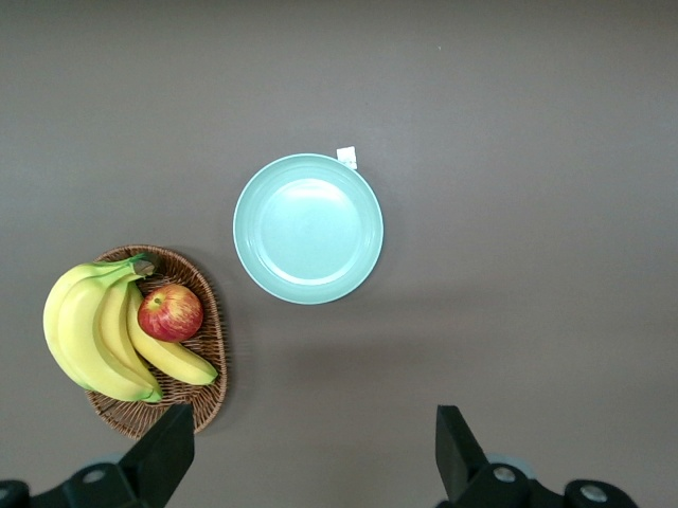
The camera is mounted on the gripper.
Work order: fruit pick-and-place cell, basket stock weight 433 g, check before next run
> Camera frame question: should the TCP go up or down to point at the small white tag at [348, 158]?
up
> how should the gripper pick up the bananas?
gently, so they don't bruise
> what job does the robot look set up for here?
probably moving fruit between basket and plate
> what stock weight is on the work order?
433 g
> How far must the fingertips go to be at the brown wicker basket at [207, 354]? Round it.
45 centimeters
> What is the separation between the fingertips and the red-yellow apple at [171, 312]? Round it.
40 centimeters
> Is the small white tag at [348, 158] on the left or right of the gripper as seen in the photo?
right
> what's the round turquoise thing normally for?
serving or holding food
